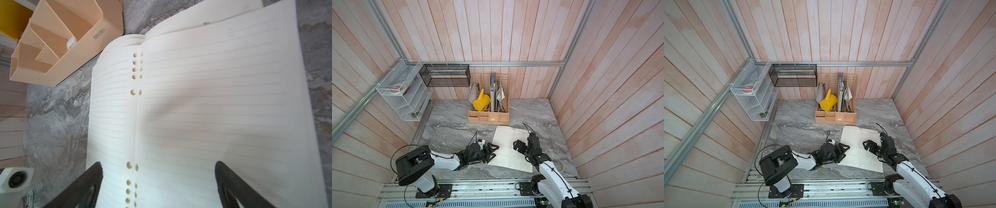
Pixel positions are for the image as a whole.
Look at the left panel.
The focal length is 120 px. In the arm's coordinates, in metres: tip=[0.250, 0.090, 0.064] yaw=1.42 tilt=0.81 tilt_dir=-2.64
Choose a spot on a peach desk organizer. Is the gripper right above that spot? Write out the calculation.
Peach desk organizer: at (54, 44)
Where the gripper would land: (184, 153)
Gap right in the image ≈ -0.276 m
Gap up in the image ≈ 0.194 m
Image right, in the arm's axes = (cos(yaw), sin(yaw)) = (cos(1.42), sin(1.42)) = (0.150, 0.989)
Image up, in the arm's axes = (-sin(yaw), cos(yaw)) = (-0.989, 0.150)
Move = gap right × image right + gap up × image up = -0.276 × (0.150, 0.989) + 0.194 × (-0.989, 0.150) = (-0.233, -0.244) m
New position = tip + move = (0.250, 0.090) + (-0.233, -0.244) = (0.017, -0.154) m
Distance to move = √((-0.233)² + (-0.244)²) = 0.337 m
Lined up (within 0.02 m)? 0.337 ≥ 0.02, so no
